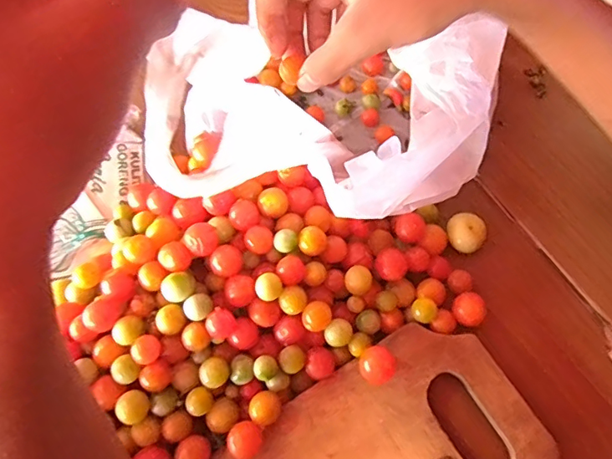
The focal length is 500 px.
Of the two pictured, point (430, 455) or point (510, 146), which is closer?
point (430, 455)

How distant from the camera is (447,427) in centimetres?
30.8

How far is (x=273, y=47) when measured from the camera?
28.9 centimetres

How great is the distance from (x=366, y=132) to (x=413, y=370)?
0.186 metres

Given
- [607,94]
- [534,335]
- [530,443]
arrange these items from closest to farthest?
[607,94]
[530,443]
[534,335]

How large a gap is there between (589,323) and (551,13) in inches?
7.98

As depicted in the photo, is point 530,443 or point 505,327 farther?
point 505,327

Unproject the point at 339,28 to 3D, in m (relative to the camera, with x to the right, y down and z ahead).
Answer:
(0.018, -0.103, 0.246)

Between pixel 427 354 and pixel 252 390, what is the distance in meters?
0.109

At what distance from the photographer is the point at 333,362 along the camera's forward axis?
0.316 m

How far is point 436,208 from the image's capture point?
35.1cm

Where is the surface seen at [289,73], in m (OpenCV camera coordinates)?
(-0.009, -0.094, 0.294)

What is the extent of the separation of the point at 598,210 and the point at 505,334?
114 mm

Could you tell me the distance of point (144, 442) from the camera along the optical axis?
304 millimetres

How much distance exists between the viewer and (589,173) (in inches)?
13.63

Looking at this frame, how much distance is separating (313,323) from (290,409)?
0.053 meters

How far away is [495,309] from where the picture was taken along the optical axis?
326mm

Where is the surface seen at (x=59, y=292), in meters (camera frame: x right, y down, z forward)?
(-0.158, 0.039, 0.346)

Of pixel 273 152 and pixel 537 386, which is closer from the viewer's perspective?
pixel 273 152

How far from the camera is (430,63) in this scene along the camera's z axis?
13.37 inches

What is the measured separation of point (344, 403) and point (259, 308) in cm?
7.7

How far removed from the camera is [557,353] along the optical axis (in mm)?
310

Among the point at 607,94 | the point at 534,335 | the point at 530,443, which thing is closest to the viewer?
the point at 607,94
